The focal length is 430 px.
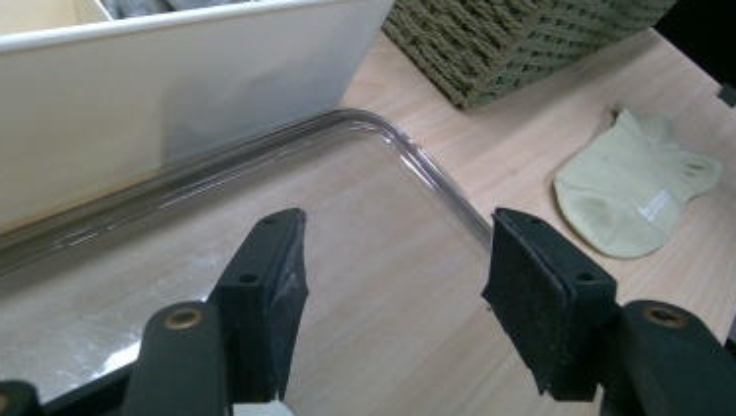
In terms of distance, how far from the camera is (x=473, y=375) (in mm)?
176

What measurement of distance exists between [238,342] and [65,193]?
111mm

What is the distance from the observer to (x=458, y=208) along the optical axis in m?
0.22

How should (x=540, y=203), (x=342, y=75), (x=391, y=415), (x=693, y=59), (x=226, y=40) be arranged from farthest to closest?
(x=693, y=59) > (x=540, y=203) > (x=342, y=75) > (x=391, y=415) > (x=226, y=40)

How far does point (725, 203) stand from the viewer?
13.43 inches

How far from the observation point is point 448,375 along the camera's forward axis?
171 mm

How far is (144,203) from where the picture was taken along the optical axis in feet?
0.53

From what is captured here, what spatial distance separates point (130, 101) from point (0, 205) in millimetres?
52

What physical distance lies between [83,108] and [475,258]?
17.0 cm

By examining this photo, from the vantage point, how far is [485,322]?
192mm

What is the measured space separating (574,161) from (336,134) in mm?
168

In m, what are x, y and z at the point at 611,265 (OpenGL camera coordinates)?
(0.141, -0.034, -0.249)

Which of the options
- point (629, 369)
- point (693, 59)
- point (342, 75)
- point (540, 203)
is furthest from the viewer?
point (693, 59)

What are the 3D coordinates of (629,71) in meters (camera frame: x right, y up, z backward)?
(0.246, 0.128, -0.406)

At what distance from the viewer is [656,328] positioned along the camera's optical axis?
0.06 metres

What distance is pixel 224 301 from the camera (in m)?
0.07

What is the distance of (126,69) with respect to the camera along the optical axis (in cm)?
11.6

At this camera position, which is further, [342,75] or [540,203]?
[540,203]

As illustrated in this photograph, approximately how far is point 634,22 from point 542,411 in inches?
15.54

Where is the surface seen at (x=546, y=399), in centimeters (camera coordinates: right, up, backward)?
(7.6, -8.2, -18.2)

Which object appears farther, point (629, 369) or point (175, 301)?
point (175, 301)
